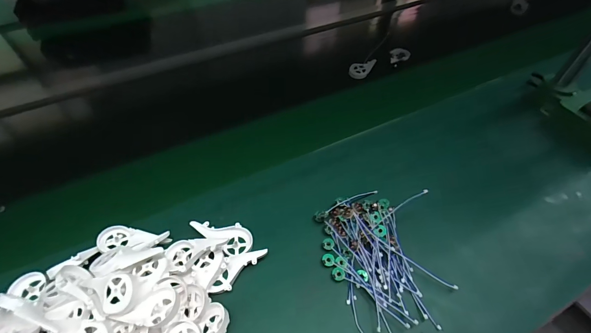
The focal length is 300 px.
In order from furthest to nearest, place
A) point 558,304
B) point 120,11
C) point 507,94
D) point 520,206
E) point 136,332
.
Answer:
point 120,11, point 507,94, point 520,206, point 558,304, point 136,332

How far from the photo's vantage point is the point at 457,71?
0.962m

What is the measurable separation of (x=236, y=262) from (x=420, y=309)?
0.826ft

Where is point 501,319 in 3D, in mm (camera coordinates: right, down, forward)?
(268, 198, 396)

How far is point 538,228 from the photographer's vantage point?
0.468m

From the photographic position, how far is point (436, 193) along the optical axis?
1.634ft

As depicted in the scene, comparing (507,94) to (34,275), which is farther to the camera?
(507,94)

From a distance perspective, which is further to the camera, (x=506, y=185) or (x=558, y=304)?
(x=506, y=185)

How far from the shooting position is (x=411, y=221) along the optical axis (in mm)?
495

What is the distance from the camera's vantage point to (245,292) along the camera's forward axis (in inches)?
15.78

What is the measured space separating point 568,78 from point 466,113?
228mm

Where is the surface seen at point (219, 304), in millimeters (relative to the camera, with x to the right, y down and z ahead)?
(-96, 175, 386)

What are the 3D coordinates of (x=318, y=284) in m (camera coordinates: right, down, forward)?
(0.032, 0.159, 0.413)

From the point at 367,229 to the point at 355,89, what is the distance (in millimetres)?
547

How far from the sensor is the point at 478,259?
17.61 inches

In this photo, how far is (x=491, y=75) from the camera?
866 millimetres

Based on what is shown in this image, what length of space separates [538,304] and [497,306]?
5.3cm

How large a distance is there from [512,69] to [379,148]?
0.588m

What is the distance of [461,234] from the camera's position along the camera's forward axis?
0.472 metres

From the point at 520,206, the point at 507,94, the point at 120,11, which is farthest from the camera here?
the point at 120,11

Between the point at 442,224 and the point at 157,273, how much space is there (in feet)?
1.376

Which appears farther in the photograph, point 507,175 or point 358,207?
point 507,175

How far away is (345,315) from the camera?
0.391 m
